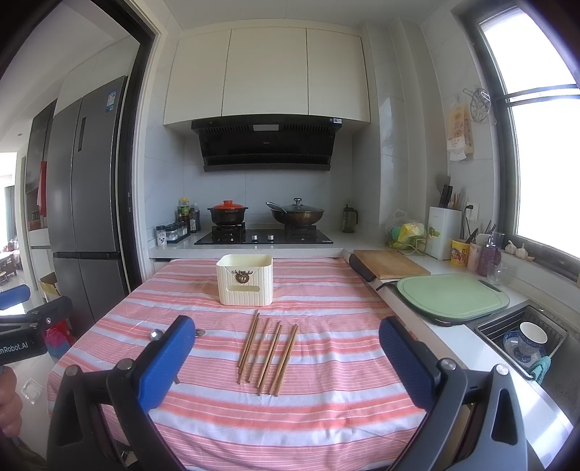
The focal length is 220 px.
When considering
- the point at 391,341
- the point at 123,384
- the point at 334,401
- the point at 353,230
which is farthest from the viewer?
the point at 353,230

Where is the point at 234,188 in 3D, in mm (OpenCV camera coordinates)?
(-379, -454, 1550)

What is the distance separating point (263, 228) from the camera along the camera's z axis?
1.63 m

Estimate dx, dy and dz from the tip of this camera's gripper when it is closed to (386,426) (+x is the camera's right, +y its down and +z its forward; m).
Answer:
(0.155, 0.239, 0.109)

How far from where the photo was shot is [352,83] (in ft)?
3.44

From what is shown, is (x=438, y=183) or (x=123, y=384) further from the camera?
(x=438, y=183)

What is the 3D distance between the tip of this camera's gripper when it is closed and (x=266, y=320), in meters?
0.47

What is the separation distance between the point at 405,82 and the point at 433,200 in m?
0.76

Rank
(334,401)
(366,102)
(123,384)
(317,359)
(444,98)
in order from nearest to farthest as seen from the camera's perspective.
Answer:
(123,384)
(334,401)
(317,359)
(444,98)
(366,102)

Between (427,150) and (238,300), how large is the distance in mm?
1129

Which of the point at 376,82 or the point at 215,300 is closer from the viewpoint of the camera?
the point at 215,300

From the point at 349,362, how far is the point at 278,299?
326 millimetres

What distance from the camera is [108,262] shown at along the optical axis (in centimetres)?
97.7

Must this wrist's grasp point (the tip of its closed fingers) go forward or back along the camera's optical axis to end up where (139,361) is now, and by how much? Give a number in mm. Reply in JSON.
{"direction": "back", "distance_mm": 61}

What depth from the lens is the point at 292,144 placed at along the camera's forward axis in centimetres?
133.4

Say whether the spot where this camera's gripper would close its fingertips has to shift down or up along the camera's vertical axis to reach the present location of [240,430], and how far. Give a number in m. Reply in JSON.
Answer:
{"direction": "down", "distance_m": 0.231}

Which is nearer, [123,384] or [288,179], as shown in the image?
[123,384]

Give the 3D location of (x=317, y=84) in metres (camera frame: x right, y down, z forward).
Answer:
(0.182, -0.985, 1.048)

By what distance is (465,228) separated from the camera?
800mm

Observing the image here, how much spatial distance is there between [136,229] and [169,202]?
41.3 cm

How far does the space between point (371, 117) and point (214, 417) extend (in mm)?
1491

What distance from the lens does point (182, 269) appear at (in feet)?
3.00

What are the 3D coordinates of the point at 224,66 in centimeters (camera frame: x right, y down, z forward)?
(-37.7, -112.9, 97.8)

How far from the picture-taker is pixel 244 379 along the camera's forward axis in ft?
1.18

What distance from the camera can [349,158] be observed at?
153.4 centimetres

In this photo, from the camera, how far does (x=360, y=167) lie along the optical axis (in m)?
1.38

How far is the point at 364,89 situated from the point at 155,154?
1.32m
